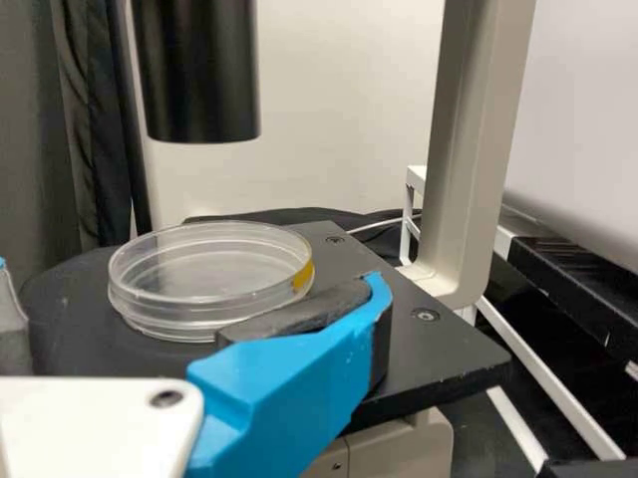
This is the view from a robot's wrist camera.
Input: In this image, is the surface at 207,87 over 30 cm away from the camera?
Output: no
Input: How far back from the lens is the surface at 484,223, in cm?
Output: about 24.4 cm
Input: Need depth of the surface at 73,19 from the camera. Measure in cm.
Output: about 79.8 cm
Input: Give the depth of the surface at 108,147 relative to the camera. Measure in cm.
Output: about 86.8 cm
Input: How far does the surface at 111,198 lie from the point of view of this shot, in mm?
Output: about 897 mm
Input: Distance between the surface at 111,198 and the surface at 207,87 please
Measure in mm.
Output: about 829 mm
